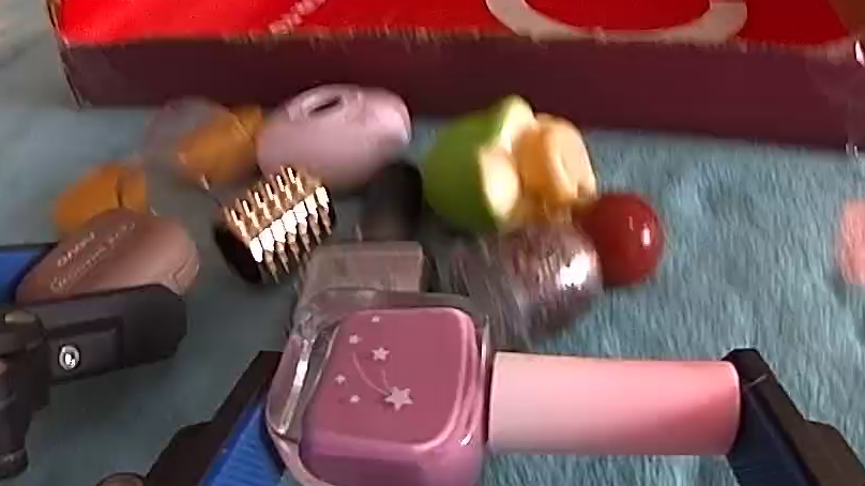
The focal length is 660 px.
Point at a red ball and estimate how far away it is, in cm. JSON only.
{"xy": [624, 229], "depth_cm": 16.4}
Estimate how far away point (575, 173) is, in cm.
17.8
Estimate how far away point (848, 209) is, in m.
0.191
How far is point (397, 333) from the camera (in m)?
0.108
